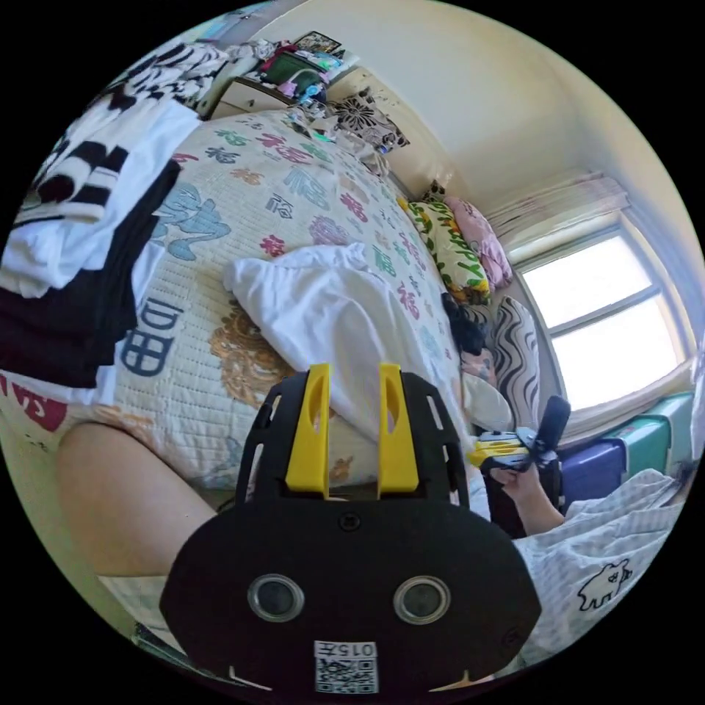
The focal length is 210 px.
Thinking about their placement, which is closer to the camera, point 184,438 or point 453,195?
point 184,438

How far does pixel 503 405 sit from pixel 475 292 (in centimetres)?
96.6

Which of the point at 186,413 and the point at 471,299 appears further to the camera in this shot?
the point at 471,299

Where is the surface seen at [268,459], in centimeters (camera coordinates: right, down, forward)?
(-3.3, 3.6, 6.7)

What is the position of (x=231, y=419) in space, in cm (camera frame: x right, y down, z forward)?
(-13.9, 6.6, 19.8)

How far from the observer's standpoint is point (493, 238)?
4.318 ft

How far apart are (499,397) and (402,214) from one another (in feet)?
4.184

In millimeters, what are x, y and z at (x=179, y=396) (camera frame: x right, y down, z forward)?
(-180, 36, 160)

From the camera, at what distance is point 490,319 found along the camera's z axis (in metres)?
1.337

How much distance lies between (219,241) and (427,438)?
362 mm

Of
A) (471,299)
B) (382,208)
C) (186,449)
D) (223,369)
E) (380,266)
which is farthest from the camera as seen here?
(471,299)

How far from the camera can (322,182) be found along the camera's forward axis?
522 mm

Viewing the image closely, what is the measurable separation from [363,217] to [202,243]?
1.985 feet

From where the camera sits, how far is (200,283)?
21.2 cm

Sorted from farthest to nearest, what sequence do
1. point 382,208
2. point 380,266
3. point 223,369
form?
point 382,208 > point 380,266 > point 223,369

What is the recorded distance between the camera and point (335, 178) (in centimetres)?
61.9

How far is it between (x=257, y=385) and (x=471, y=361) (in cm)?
101.5

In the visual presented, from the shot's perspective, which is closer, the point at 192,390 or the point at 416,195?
the point at 192,390

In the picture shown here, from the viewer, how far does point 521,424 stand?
0.786 m

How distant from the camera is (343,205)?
57.3cm

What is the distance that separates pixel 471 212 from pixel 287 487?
2.170 m

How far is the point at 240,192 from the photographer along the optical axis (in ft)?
0.928

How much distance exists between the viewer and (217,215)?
24.5 cm
